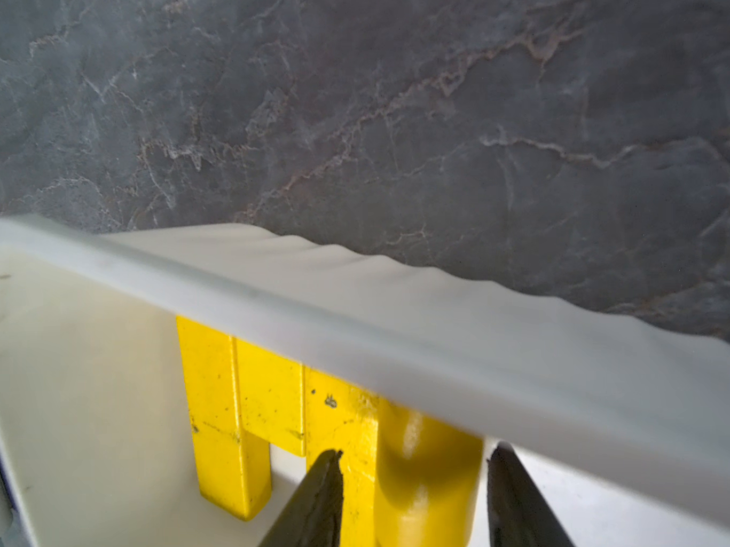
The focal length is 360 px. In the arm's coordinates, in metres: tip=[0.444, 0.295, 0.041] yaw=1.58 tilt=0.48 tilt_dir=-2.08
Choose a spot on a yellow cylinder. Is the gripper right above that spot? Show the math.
Yellow cylinder: pixel (425, 519)
Going straight down, the gripper lands at: (412, 478)
Offset right in the image ≈ 0.007 m
Offset up in the image ≈ -0.003 m
Image right, in the arm's axes = (cos(yaw), sin(yaw)) = (cos(1.58), sin(1.58)) = (-0.009, 1.000)
Image up, in the arm's axes = (-sin(yaw), cos(yaw)) = (-1.000, -0.009)
Move = offset right × image right + offset up × image up = 0.007 × (-0.009, 1.000) + (-0.003) × (-1.000, -0.009) = (0.003, 0.007) m
Target = tip + move = (0.444, 0.295) + (0.003, 0.007) = (0.447, 0.302) m
Length of the move = √(0.003² + 0.007²) = 0.008 m
Lined up (within 0.02 m)? 0.008 < 0.02, so yes
